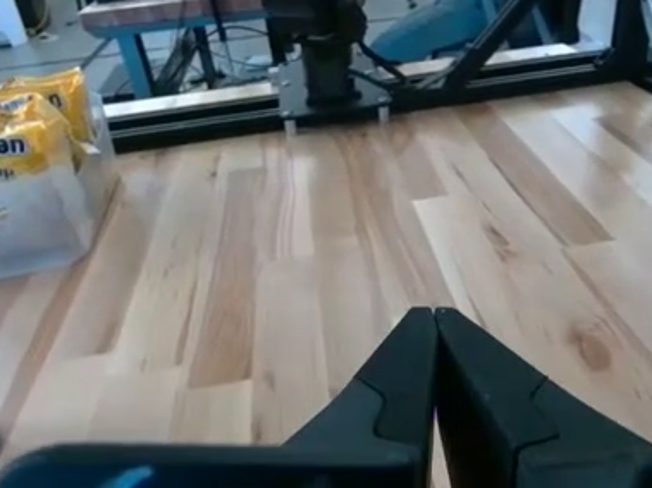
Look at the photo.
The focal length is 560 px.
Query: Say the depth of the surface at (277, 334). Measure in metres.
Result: 0.365 metres
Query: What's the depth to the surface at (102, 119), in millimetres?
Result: 572 millimetres
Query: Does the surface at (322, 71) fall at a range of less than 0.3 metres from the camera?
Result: no
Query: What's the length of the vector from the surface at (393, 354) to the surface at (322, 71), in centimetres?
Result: 58.1 centimetres
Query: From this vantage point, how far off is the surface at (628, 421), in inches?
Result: 10.5 inches
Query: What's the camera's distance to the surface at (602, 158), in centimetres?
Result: 49.1 centimetres
